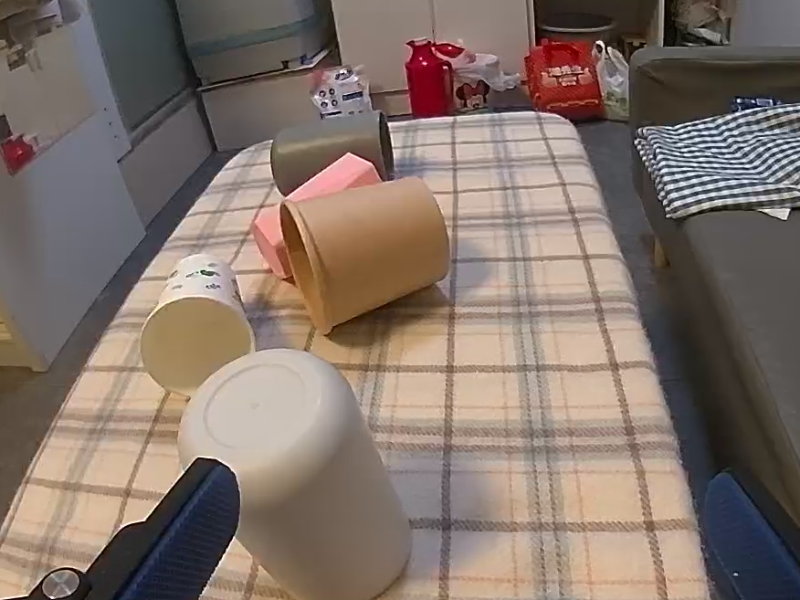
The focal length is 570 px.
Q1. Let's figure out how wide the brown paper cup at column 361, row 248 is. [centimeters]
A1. In reality, the brown paper cup at column 361, row 248 is 7.2 centimeters wide.

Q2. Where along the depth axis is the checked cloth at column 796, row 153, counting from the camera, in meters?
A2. The distance between the lens and the checked cloth at column 796, row 153 is 0.802 meters.

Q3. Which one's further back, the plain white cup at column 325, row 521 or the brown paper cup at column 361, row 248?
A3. Ranking the plain white cup at column 325, row 521 and the brown paper cup at column 361, row 248 by depth, the farther comes out as the brown paper cup.

